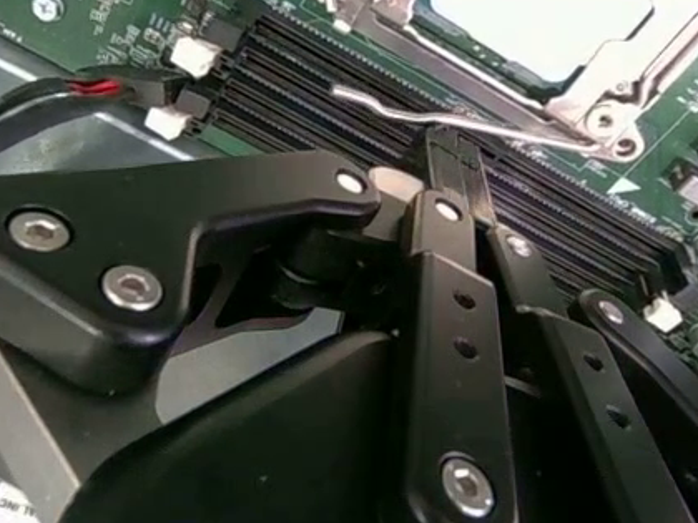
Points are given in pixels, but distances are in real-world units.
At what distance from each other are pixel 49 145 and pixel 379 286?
9.9cm

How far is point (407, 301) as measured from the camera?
9.5 centimetres

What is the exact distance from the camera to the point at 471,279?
0.333ft

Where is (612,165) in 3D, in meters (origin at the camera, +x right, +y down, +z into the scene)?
(0.071, -0.026, 0.172)

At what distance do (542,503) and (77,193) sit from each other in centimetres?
6.8

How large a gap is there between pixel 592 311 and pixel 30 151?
0.13 m

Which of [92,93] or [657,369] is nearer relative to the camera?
[657,369]

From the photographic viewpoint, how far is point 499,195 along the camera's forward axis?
180mm

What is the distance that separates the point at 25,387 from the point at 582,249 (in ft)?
0.51

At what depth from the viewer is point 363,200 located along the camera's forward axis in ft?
0.37

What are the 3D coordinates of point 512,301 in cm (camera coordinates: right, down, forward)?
(2.8, 0.7, 11.0)

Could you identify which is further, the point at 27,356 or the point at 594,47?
the point at 594,47

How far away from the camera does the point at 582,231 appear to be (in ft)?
0.61

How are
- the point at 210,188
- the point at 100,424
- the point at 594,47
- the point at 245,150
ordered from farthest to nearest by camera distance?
the point at 245,150 → the point at 594,47 → the point at 210,188 → the point at 100,424

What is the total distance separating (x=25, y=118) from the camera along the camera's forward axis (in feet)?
0.43

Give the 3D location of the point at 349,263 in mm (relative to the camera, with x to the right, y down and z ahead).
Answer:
(0, 0, 116)

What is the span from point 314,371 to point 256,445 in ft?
0.05

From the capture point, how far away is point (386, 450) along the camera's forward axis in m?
0.07

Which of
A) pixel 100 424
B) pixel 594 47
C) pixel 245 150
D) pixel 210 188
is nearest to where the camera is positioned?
pixel 100 424

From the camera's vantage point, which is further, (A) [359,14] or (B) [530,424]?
(A) [359,14]

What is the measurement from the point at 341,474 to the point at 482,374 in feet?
0.07

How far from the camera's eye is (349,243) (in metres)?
0.11

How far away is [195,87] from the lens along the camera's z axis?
0.513 feet
